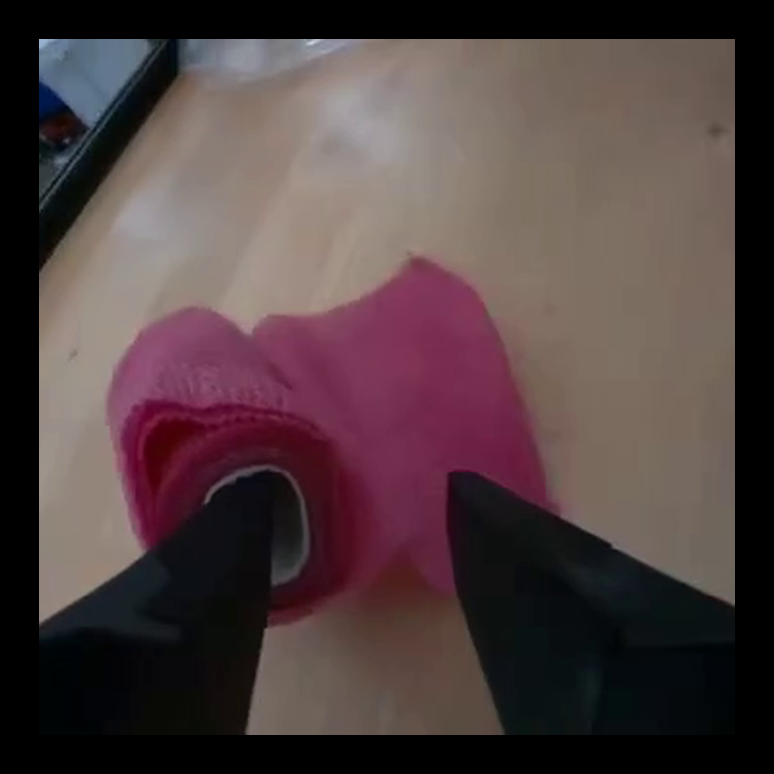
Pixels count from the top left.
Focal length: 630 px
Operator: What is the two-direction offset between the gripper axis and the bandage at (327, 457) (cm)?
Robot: Left by 0.6 centimetres; up by 0.7 centimetres
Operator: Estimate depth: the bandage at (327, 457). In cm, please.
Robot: 11.1 centimetres
